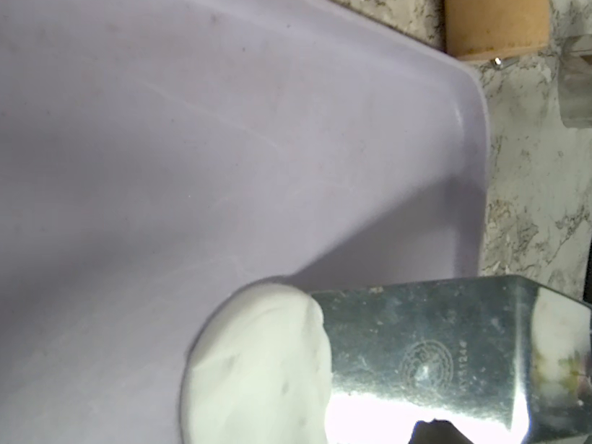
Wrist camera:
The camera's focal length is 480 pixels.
**How far from the camera would you say point column 367, row 393 is, in centimetres? Digits only.**
17.6

**How far from the camera would you say point column 234, row 11 is, in centimetres? Digits only.**
13.6

**How far from the camera would you say point column 3, row 19 is, in centimetres? Digits only.**
8.6

**How far from the camera would you say point column 408, row 211 is, in centimetres? Digits only.**
23.5

**How far from the camera would you say point column 3, row 201 is, in centimetres? Digits only.**
9.1

